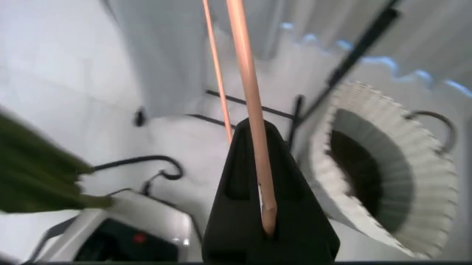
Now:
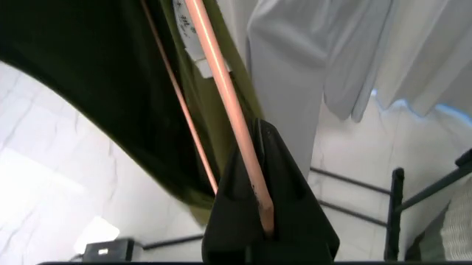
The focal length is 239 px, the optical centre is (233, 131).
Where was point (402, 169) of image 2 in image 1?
[301, 96]
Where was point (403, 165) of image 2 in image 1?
[303, 92]
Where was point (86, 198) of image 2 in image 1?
out of view
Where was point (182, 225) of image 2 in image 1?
[99, 153]
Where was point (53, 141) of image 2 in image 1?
out of view
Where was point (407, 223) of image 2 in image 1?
[300, 139]
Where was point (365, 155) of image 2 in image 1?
[274, 84]
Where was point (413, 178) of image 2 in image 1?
[310, 103]
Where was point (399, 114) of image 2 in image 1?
[308, 47]
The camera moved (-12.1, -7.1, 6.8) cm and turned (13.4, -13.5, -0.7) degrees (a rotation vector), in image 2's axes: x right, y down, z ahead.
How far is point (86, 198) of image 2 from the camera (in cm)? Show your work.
Same point in image 1: out of view, so can't triangulate
Depth ≈ 123.2 cm
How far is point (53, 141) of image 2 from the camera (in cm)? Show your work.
Same point in image 1: out of view, so can't triangulate
Depth ≈ 148.1 cm
